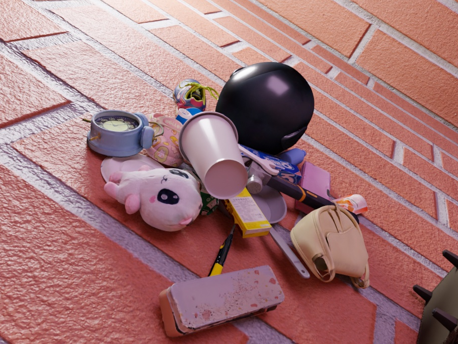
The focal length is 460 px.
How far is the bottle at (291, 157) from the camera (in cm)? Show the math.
Edges: (280, 153), (302, 162)
Physical size across the view ≈ 6.9 cm
Apparent size = sqrt((302 - 280)^2 + (162 - 153)^2) = 24 px
Depth = focal length * physical size / apparent size = 460 * 6.9 / 24 = 132.2 cm
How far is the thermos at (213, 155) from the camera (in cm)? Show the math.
Edges: (202, 111), (223, 199)
Physical size across the view ≈ 18.3 cm
Apparent size = sqrt((223 - 202)^2 + (199 - 111)^2) = 90 px
Depth = focal length * physical size / apparent size = 460 * 18.3 / 90 = 93.5 cm
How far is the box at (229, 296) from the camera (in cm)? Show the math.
Edges: (161, 314), (279, 284)
Physical size across the view ≈ 19.8 cm
Apparent size = sqrt((279 - 161)^2 + (314 - 284)^2) = 122 px
Depth = focal length * physical size / apparent size = 460 * 19.8 / 122 = 74.7 cm
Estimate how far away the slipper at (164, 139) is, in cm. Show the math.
Edges: (164, 115), (164, 165)
Physical size across the view ≈ 11.4 cm
Apparent size = 165 - 115 = 50 px
Depth = focal length * physical size / apparent size = 460 * 11.4 / 50 = 104.9 cm
